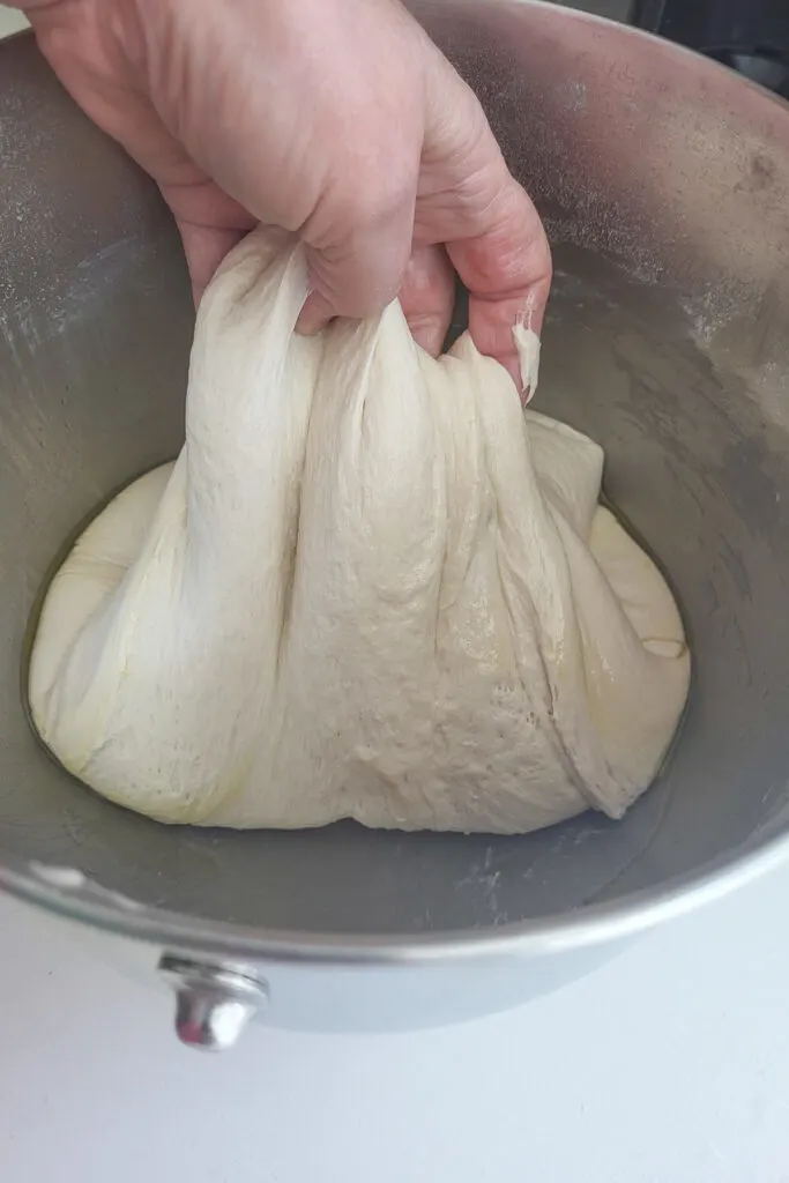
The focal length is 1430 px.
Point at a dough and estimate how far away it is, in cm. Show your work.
Position in the image: (356, 594)
Edges: (82, 537), (687, 666)
Size in pixels = sqrt((687 - 82)^2 + (666 - 537)^2) = 619 px
Physical size ≈ 21.0 cm
Distance = focal length * physical size / size in pixels = 1430 * 21.0 / 619 = 48.5 cm
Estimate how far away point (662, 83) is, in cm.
47.5
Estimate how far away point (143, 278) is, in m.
0.53
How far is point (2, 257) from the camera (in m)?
0.49
